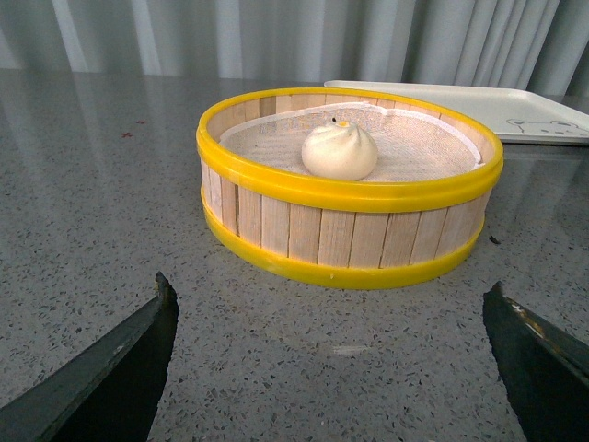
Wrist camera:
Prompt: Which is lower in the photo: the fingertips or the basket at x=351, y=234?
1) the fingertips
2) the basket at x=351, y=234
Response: 1) the fingertips

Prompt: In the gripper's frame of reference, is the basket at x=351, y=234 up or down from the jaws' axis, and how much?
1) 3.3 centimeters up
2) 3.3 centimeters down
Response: 2) 3.3 centimeters down

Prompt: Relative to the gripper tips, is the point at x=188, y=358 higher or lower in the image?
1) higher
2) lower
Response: 2) lower

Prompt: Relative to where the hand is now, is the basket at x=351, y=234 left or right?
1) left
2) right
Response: 2) right

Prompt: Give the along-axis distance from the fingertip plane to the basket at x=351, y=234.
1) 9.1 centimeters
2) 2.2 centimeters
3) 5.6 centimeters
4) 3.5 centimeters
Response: 1) 9.1 centimeters

